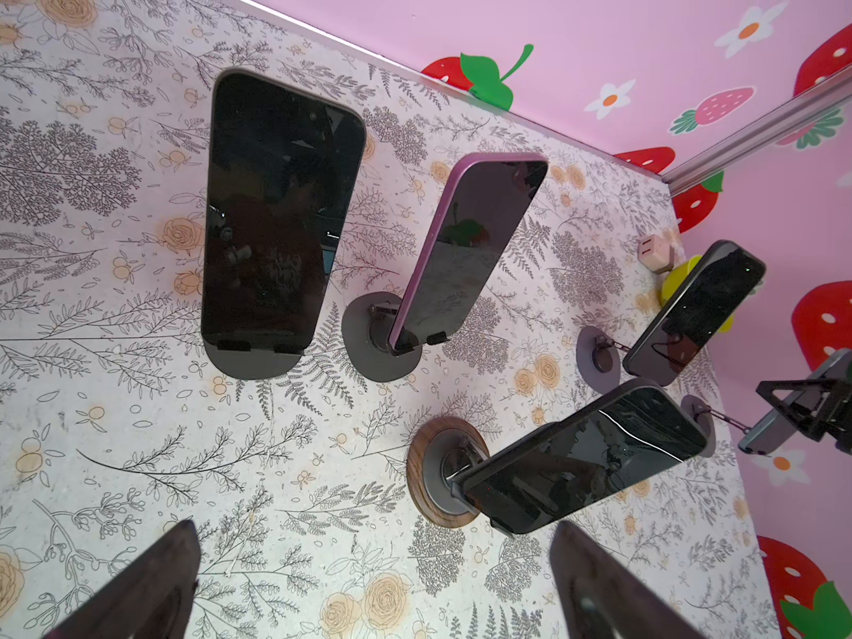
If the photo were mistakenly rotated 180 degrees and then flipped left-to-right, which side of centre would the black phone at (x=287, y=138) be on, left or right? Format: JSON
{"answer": "left"}
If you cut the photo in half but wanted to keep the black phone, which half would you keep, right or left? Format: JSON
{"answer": "left"}
